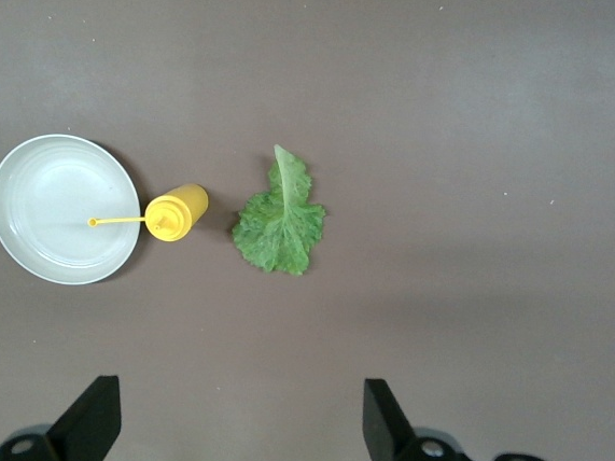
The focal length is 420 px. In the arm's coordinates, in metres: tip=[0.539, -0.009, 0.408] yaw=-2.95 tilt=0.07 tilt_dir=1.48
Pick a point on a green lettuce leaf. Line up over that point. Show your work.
Green lettuce leaf: at (276, 234)
Where the gripper would land: (267, 227)
Gap right in the picture ≈ 0.012 m
Gap up in the picture ≈ -0.008 m
Picture right, in the arm's axes = (cos(yaw), sin(yaw)) = (cos(-2.95), sin(-2.95)) = (-0.982, -0.190)
Picture up, in the arm's axes = (-sin(yaw), cos(yaw)) = (0.190, -0.982)
Move = gap right * picture right + gap up * picture up = 0.012 * (-0.982, -0.190) + (-0.008) * (0.190, -0.982) = (-0.013, 0.006) m
New position = tip + move = (0.539, -0.009) + (-0.013, 0.006) = (0.526, -0.003) m
Length of the move = sqrt((-0.013)^2 + 0.006^2) = 0.014 m
Already lined up (within 0.02 m)? 0.014 < 0.02, so yes
